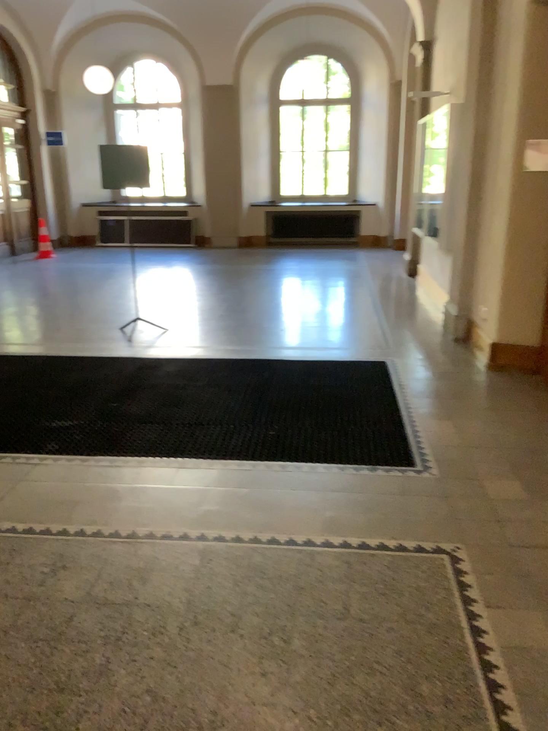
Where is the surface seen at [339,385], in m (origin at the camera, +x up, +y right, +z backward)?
(-0.21, 0.50, -4.55)

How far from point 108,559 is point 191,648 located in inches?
25.3

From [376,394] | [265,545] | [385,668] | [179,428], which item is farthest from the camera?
[376,394]

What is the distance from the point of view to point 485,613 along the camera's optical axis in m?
2.21

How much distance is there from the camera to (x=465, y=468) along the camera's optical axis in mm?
3297

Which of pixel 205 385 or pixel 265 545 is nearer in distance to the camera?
pixel 265 545

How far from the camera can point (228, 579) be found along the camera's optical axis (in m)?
2.42

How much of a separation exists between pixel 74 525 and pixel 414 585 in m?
1.51

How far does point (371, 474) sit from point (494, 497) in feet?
2.02

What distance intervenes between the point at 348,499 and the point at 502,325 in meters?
2.53

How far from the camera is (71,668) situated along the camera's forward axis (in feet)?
6.52

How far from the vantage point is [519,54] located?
4.42m

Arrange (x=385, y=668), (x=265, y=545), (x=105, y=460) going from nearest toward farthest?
(x=385, y=668) < (x=265, y=545) < (x=105, y=460)

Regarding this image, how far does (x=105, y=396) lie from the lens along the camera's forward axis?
14.3 feet

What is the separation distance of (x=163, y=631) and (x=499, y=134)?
14.1 ft

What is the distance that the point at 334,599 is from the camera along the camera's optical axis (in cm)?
230

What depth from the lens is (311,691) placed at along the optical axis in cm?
190

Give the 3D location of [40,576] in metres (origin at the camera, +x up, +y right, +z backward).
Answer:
(-0.88, -0.93, -2.45)

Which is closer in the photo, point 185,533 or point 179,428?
point 185,533

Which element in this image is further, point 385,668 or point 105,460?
point 105,460

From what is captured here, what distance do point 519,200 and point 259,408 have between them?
8.22 feet

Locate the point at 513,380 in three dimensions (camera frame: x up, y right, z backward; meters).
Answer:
(-0.17, 1.85, -4.70)

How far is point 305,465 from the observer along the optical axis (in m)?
3.34
